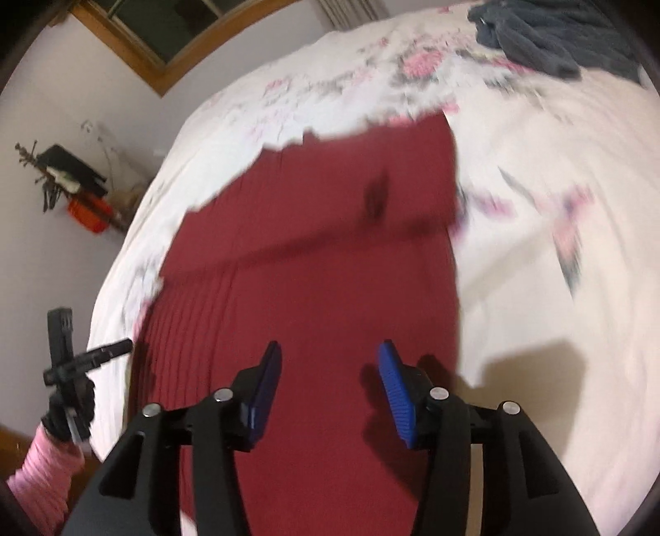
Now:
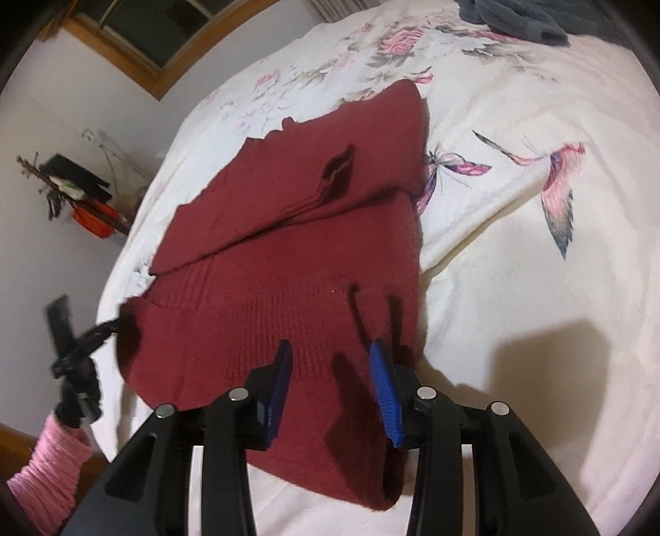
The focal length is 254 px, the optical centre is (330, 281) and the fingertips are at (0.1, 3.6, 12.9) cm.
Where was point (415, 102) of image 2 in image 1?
[447, 133]
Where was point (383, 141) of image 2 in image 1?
[418, 169]
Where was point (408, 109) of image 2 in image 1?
[441, 141]
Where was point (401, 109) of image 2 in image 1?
[434, 140]
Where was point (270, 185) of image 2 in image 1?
[300, 199]
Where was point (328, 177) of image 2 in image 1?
[367, 199]
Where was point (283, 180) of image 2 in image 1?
[314, 196]
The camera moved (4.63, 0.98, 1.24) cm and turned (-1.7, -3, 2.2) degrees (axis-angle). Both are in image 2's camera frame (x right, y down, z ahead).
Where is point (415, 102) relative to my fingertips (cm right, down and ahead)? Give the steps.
In image 1: (447, 133)
Lens distortion: too large to triangulate
Estimated depth ≈ 20.3 cm
Right of the camera ≈ 8.8 cm
Down from the camera ≈ -18.5 cm
From the fingertips = (right, down, depth) - fingertips = (8.8, -18.5, 20.3) - (0.1, 3.6, 12.9) = (8.7, -22.1, 7.4) cm
Is that point where the fingertips would close? no
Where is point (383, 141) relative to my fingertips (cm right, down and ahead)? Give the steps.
In image 1: (418, 169)
Lens distortion: too large to triangulate
Estimated depth ≈ 21.2 cm
Right of the camera ≈ 5.1 cm
Down from the camera ≈ -13.3 cm
From the fingertips = (right, down, depth) - fingertips = (5.1, -13.3, 21.2) - (0.1, 3.6, 12.9) = (5.0, -16.9, 8.3) cm
Is that point where the fingertips would close? no
